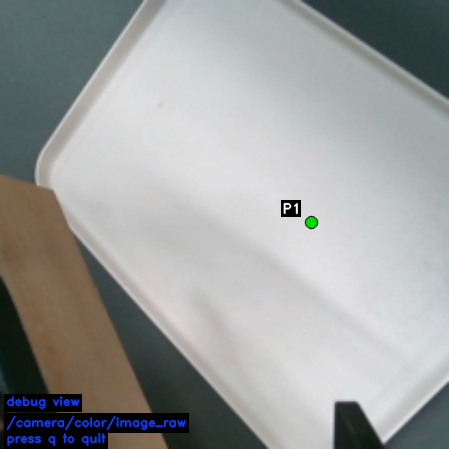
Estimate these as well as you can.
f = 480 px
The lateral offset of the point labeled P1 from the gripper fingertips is 8 cm right.
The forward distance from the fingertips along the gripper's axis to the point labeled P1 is 22 cm.
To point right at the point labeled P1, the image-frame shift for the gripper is up.
